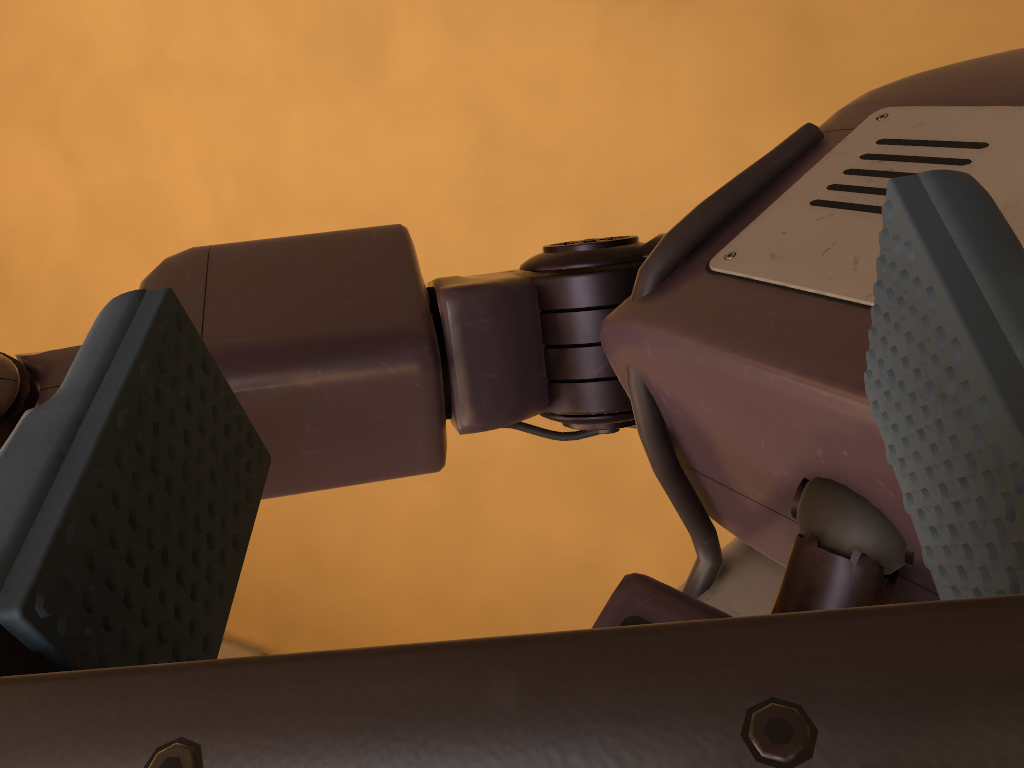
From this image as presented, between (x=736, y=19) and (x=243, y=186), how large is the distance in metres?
1.62

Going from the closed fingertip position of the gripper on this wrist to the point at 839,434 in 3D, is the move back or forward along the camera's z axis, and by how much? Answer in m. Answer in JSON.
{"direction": "forward", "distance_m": 0.205}

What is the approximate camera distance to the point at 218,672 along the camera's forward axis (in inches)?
2.79

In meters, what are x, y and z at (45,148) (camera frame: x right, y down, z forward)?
(-1.620, -0.818, 3.128)

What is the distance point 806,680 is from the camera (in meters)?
0.06

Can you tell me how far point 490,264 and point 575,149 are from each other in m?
0.43

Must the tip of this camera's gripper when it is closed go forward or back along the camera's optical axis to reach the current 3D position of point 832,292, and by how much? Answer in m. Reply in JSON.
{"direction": "forward", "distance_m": 0.232}

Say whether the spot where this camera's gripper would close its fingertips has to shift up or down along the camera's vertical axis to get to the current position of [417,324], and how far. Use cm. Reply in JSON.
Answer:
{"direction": "up", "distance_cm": 2.6}

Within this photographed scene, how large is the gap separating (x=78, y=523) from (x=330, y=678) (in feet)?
0.15

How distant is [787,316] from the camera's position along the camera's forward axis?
369 millimetres

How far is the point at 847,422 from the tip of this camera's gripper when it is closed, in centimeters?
22.9

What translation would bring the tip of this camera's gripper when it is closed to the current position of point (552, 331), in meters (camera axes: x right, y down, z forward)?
(0.021, -0.024, 0.401)

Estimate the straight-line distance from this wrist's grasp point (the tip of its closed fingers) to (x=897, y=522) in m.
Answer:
0.27

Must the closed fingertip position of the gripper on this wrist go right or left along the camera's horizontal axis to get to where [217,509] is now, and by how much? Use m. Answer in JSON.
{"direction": "left", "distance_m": 0.045}

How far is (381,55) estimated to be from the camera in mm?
2804

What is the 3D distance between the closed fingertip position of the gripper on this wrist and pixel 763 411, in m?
0.26

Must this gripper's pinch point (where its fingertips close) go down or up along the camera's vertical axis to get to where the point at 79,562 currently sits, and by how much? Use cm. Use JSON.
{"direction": "down", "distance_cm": 2.6}

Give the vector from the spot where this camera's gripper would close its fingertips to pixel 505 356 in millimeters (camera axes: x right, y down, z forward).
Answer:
(-7, -9, 387)

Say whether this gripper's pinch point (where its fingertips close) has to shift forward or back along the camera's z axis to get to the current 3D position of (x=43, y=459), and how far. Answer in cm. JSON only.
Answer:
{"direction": "back", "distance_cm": 2.9}

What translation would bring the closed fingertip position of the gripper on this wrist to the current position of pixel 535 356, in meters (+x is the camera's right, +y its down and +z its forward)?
(0.011, -0.010, 0.404)
